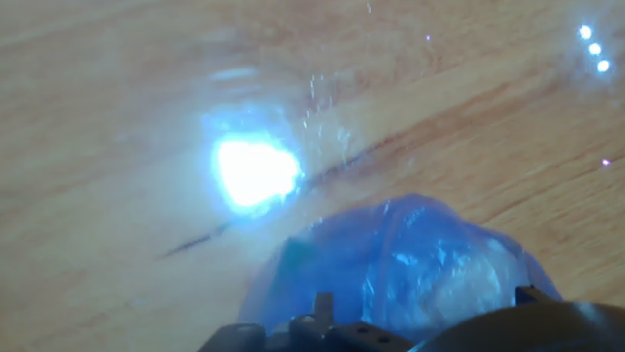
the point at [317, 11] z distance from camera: 14 inches
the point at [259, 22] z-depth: 14 inches
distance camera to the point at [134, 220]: 13 inches
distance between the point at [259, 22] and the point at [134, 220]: 6 inches
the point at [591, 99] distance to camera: 14 inches
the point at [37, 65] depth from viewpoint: 14 inches
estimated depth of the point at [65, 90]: 14 inches
